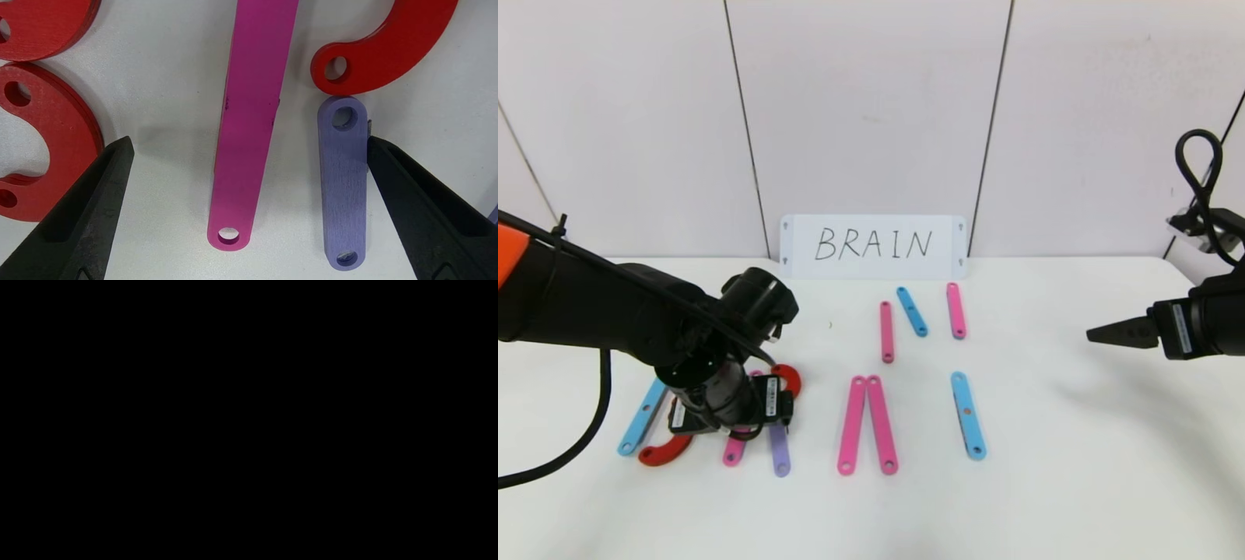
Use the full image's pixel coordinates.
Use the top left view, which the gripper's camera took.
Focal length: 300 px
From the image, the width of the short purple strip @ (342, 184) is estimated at 1.9 centimetres.
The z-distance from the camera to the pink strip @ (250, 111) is 11.3 centimetres.
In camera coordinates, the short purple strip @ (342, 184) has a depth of 12.9 centimetres.
